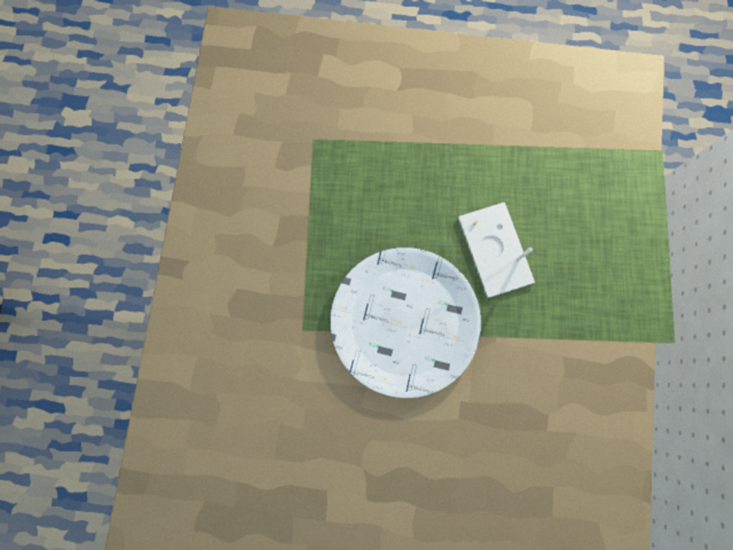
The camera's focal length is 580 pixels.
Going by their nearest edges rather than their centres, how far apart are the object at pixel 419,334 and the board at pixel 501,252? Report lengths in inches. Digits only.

0.8

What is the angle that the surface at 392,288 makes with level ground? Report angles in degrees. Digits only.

0

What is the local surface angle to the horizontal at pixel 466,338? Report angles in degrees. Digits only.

24

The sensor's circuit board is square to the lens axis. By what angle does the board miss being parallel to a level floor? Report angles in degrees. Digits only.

11

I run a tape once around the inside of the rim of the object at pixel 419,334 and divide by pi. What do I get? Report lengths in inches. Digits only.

8.4

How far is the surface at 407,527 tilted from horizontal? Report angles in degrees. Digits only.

0

